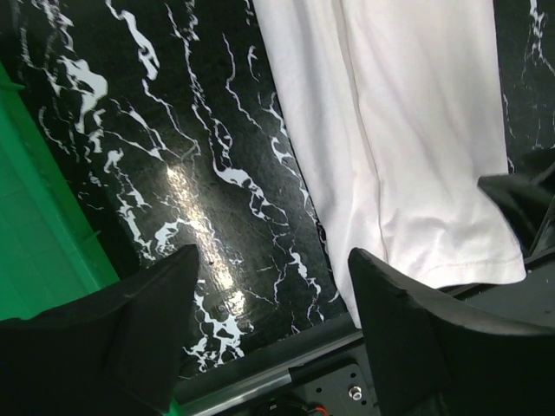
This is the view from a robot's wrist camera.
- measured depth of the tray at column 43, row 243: 29 cm
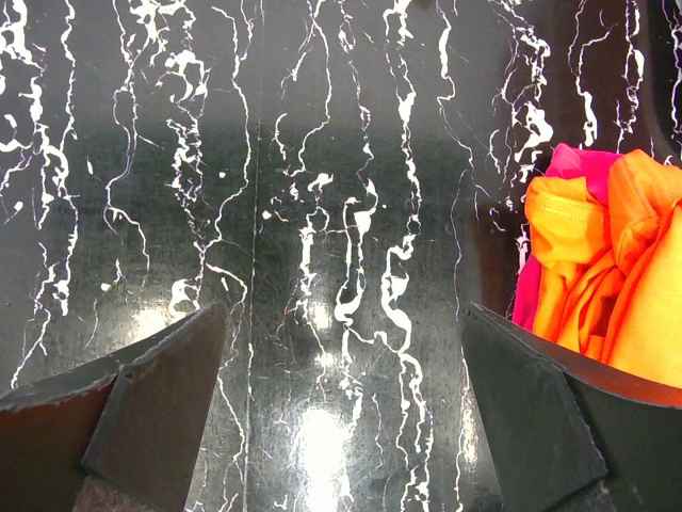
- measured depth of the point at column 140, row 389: 9 cm
